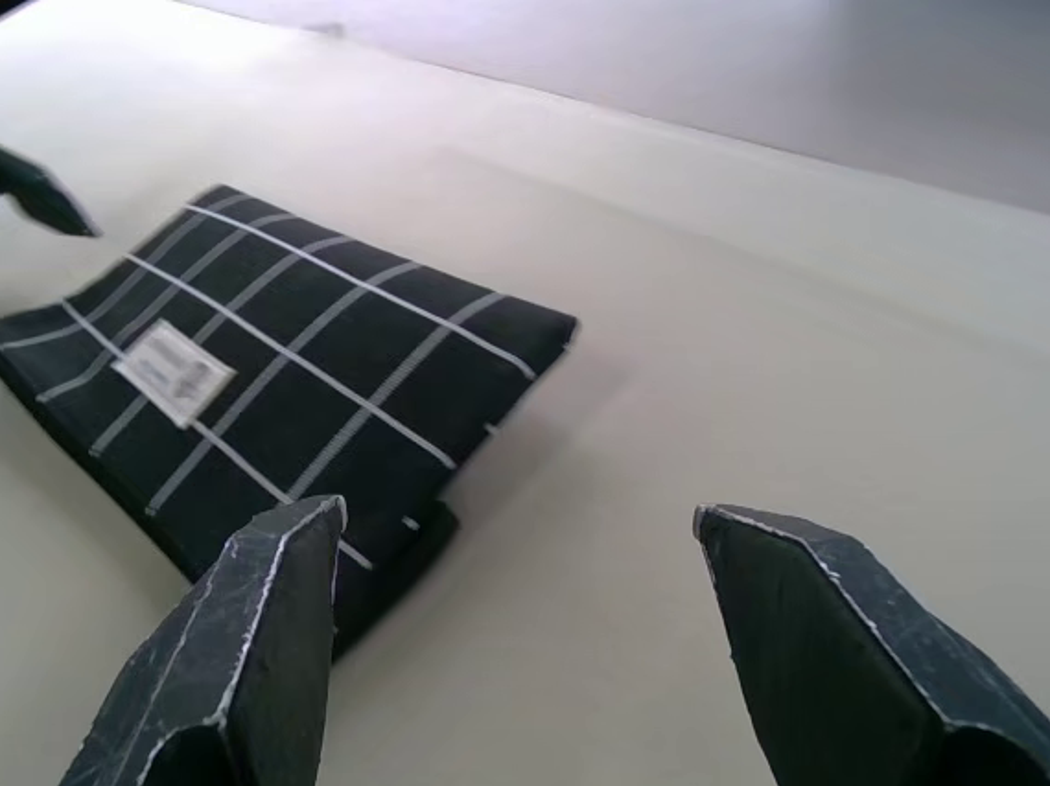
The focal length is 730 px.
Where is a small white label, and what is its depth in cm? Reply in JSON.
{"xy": [166, 367], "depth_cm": 24.6}
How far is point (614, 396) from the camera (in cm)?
19.9
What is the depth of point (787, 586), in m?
0.08
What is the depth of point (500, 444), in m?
0.20
